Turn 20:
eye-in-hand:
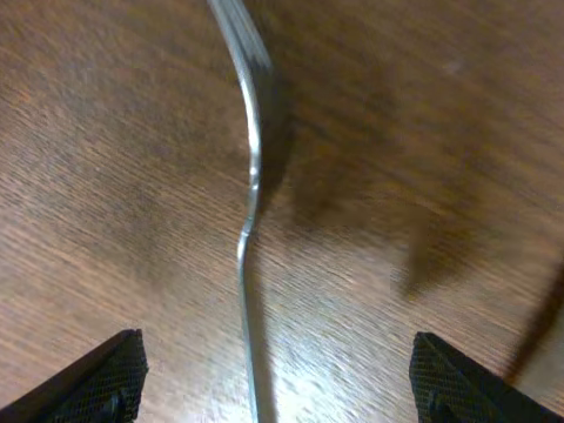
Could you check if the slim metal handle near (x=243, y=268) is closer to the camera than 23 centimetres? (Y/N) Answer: Y
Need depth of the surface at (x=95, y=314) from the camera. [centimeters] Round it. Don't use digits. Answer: eleven centimetres
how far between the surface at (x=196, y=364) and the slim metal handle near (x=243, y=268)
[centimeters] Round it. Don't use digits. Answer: three centimetres
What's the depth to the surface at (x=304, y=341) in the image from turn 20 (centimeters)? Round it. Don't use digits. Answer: eleven centimetres
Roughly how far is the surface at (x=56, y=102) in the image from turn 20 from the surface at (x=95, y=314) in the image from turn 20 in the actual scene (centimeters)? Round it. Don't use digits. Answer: six centimetres
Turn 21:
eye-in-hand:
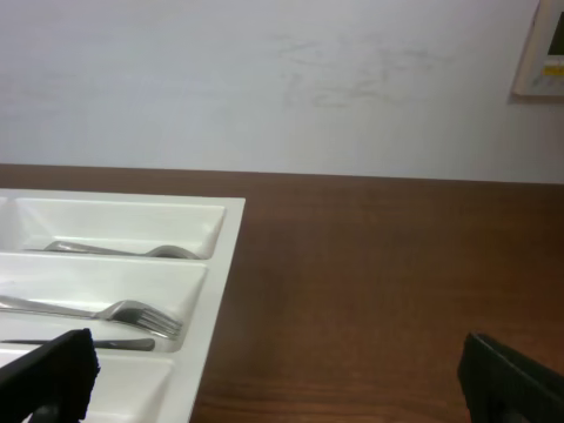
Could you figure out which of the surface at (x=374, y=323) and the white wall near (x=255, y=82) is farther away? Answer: the white wall near (x=255, y=82)
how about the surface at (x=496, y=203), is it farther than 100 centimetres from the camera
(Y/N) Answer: N
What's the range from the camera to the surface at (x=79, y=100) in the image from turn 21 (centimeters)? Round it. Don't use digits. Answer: fifty-seven centimetres
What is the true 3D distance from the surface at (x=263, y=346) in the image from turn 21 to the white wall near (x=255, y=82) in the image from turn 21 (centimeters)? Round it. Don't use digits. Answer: thirty-nine centimetres
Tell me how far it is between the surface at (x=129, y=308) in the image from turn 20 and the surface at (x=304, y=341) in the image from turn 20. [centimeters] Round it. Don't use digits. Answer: five centimetres
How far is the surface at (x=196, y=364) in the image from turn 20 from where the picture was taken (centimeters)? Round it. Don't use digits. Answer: twelve centimetres
